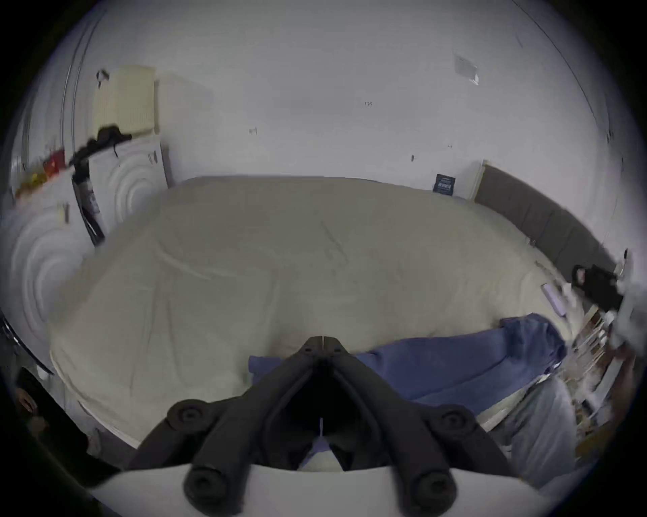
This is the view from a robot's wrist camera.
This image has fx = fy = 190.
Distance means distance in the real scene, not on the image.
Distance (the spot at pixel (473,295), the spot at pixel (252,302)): 47.9 cm.
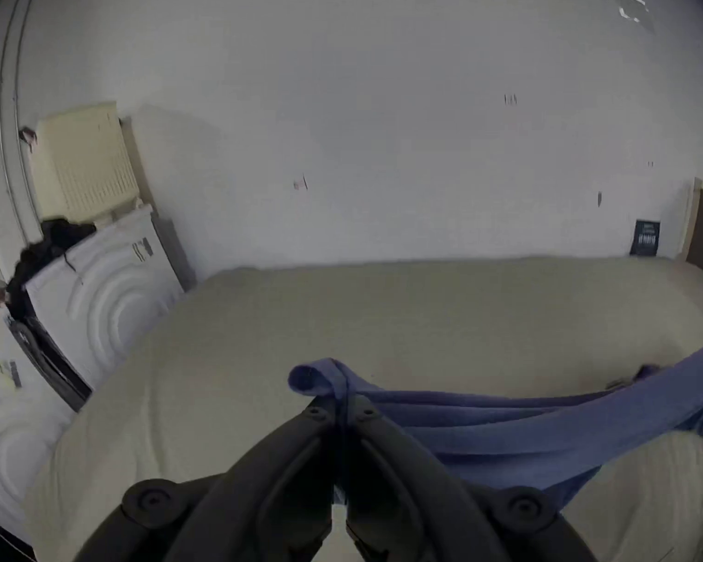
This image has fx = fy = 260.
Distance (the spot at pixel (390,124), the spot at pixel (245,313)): 64.1 cm.
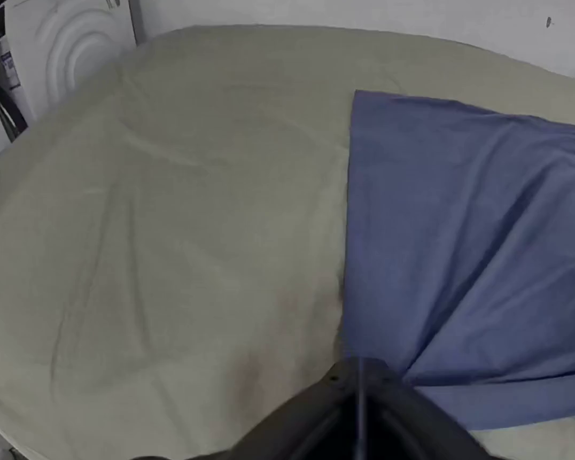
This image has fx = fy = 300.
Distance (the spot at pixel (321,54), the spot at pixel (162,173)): 46.3 cm.
